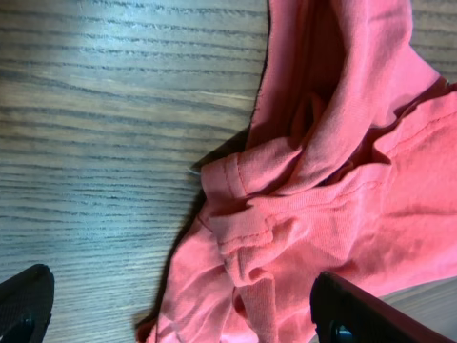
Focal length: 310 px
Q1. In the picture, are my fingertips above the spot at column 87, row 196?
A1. No.

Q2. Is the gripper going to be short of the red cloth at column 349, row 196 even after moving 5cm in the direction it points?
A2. Yes.

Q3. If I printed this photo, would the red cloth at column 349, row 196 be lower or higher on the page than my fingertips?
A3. Higher.

